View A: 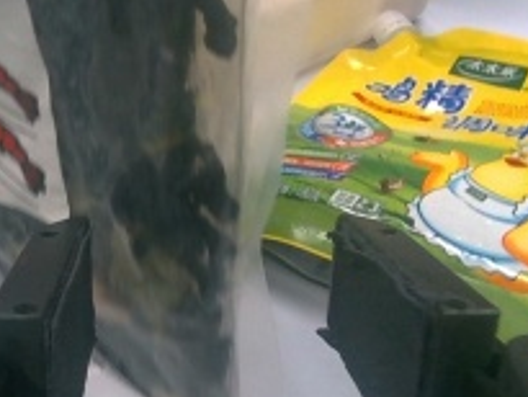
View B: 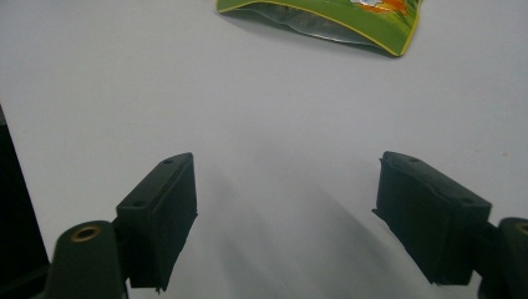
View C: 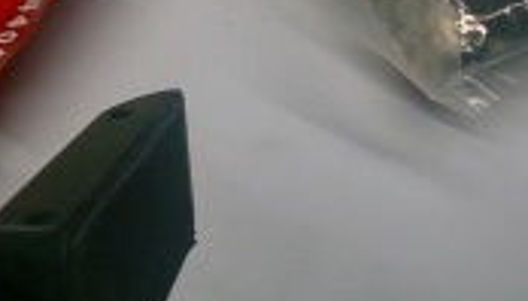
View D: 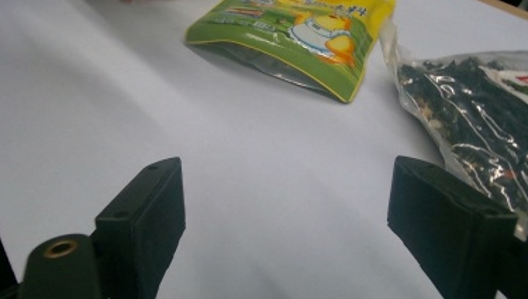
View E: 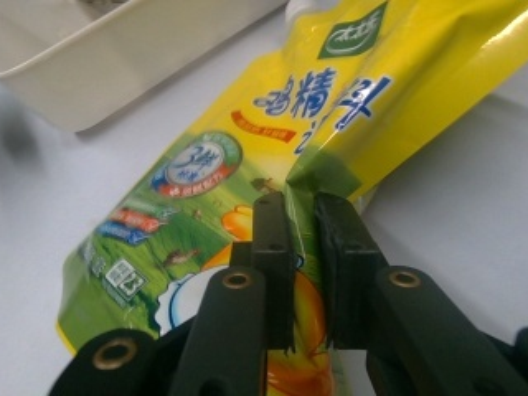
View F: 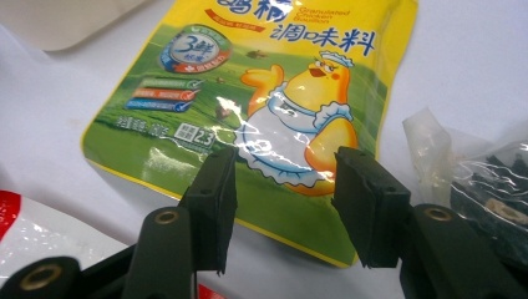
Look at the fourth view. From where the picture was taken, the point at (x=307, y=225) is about 163 mm away.
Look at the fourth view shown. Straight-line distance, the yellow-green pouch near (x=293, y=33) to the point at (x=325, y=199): 136 mm.
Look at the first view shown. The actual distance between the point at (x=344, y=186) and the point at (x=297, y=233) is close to 29 mm.
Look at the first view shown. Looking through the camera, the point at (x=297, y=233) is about 205 mm away.
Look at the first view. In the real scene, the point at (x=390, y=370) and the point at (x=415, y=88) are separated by 233 mm, point to point.
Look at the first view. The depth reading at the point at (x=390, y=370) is 84 mm.
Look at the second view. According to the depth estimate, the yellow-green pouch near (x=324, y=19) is 181 mm from the camera.
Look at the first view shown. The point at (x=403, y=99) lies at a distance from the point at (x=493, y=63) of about 49 mm.
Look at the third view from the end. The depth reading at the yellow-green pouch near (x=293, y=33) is 240 mm.
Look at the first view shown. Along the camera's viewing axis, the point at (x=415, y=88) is 297 mm out.
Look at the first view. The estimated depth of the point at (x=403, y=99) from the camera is 294 mm.
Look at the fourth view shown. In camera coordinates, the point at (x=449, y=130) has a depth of 189 mm.
